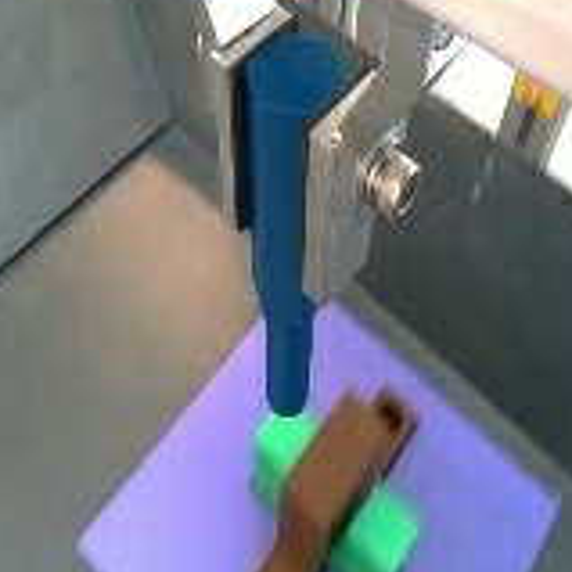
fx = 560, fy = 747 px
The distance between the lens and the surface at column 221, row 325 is 50 centimetres.
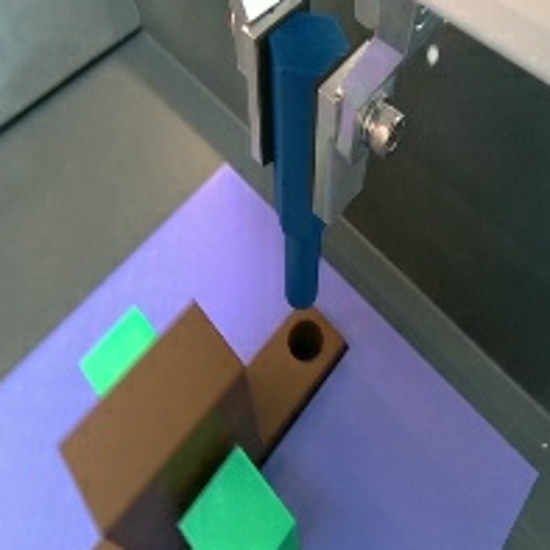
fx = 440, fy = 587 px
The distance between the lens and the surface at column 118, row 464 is 14 centimetres.
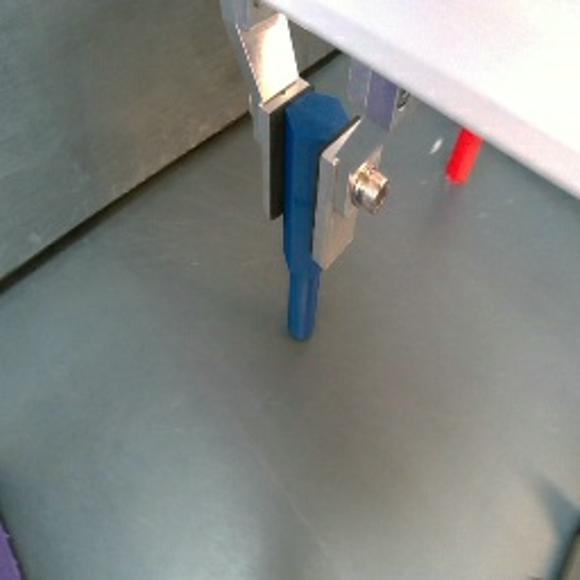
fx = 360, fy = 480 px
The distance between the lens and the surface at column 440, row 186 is 26 centimetres.
